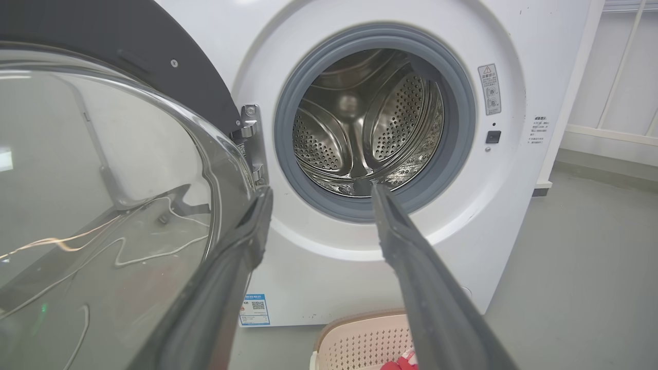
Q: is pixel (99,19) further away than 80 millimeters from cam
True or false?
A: True.
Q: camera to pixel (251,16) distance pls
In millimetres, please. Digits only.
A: 336
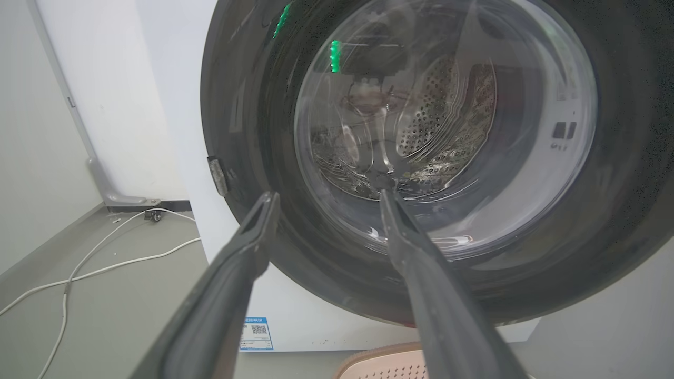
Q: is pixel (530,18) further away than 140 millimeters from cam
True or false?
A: True.
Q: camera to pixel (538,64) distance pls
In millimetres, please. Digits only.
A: 297
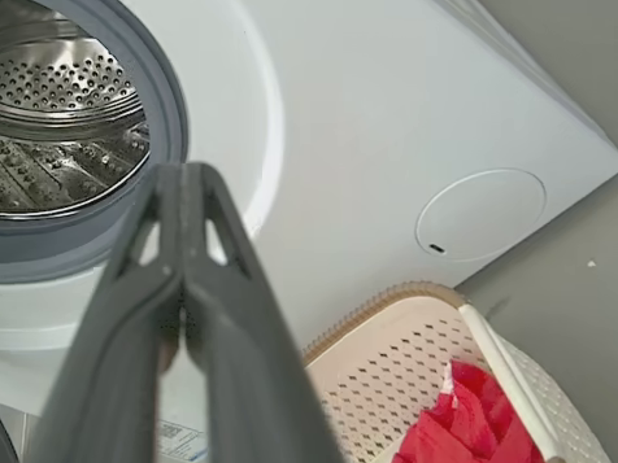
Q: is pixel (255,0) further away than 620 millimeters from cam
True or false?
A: False.
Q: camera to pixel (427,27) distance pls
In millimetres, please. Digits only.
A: 464
